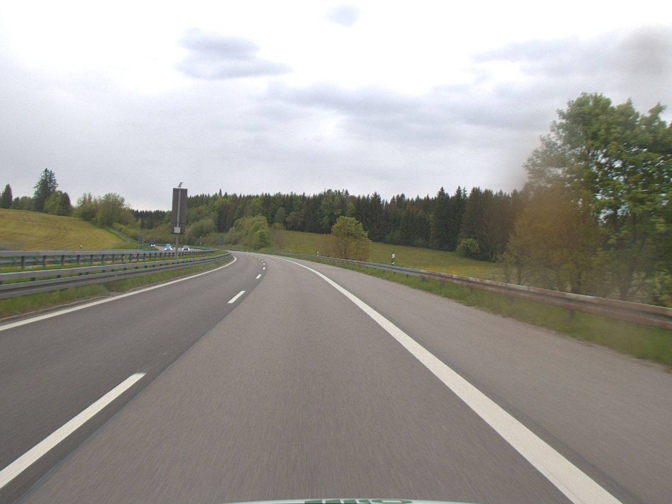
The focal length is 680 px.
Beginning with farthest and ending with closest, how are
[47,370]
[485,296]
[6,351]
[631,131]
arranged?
[631,131] → [485,296] → [6,351] → [47,370]

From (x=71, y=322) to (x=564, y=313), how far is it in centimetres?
1051

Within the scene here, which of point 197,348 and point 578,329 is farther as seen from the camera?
point 578,329

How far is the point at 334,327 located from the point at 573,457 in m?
8.87

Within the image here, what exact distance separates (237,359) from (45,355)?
2.92 meters

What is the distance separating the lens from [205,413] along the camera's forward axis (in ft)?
21.0

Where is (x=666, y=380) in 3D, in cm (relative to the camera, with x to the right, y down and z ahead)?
(402, 149, 833)

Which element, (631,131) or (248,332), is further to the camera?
(631,131)

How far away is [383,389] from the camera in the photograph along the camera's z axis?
7549 mm

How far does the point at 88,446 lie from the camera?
17.5ft

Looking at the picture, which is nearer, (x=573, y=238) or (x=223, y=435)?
(x=223, y=435)

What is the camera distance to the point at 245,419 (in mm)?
6163

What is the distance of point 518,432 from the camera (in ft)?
18.9

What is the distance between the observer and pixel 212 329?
43.2 ft

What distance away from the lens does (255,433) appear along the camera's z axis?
558 cm

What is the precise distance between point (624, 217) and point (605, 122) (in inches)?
135

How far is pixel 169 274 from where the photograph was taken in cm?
3392

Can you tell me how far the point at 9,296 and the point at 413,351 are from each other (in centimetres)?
1015

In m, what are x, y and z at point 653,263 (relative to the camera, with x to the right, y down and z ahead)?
(10.90, 0.38, 23.52)

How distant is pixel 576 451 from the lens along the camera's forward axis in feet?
17.2

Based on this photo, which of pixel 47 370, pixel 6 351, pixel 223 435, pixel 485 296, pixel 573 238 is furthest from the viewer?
pixel 573 238

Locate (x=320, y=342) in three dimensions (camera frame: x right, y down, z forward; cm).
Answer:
(-26, 144, 1129)

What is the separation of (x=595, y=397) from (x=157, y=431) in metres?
4.50
